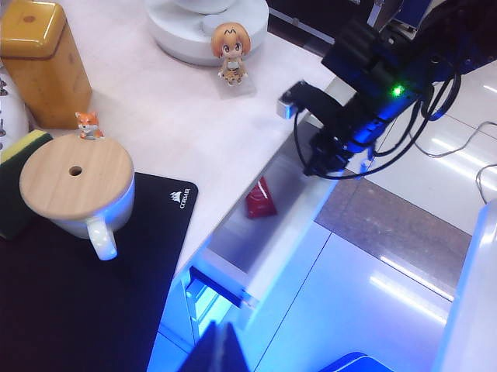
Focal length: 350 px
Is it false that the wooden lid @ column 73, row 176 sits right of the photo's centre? yes
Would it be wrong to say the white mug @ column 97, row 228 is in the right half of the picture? yes
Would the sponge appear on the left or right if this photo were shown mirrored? right
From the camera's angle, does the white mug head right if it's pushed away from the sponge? yes
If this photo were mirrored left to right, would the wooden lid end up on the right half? yes
